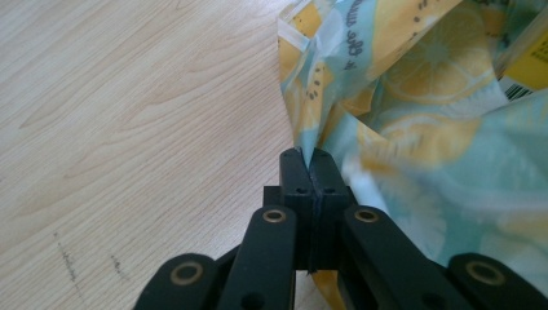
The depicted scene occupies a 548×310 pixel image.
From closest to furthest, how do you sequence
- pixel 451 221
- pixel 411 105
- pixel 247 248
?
pixel 247 248, pixel 451 221, pixel 411 105

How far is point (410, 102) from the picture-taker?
12.5cm

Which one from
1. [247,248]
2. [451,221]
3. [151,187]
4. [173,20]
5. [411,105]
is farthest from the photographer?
[173,20]

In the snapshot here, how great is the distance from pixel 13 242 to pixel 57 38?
14.4 centimetres

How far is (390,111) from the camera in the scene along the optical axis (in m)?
0.127

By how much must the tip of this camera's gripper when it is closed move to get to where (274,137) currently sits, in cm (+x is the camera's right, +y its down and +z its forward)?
(-0.9, -1.7, 3.2)

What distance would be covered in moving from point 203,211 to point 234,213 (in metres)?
0.016

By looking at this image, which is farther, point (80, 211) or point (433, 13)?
point (80, 211)

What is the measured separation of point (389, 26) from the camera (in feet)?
0.312

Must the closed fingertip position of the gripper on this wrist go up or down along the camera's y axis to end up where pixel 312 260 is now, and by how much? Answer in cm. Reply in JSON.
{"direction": "down", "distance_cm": 2.3}

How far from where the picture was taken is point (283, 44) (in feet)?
0.535

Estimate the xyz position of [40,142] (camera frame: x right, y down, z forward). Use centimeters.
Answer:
(-14.4, -0.8, 17.1)

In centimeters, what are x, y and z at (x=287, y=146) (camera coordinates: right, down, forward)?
(0.7, -0.4, 14.2)

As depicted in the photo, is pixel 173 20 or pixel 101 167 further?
pixel 173 20

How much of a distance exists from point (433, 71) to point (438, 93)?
1.1 cm

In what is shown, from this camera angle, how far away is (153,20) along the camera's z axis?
19.3 centimetres

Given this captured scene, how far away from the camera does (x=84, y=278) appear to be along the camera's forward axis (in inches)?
5.37

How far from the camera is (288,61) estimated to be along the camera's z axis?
0.514 ft

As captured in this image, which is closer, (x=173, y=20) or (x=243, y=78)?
(x=243, y=78)

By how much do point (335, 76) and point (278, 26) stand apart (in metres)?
0.088

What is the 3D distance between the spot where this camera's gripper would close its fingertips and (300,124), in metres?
0.020

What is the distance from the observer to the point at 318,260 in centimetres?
8.1

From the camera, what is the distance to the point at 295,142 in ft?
0.427

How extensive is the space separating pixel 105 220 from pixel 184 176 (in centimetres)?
4.7

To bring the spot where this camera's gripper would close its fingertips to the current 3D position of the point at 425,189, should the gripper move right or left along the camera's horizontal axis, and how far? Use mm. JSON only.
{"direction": "right", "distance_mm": 44}

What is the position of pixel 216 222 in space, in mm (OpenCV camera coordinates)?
(-28, 32, 135)

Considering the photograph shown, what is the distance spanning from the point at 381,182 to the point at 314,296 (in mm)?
47
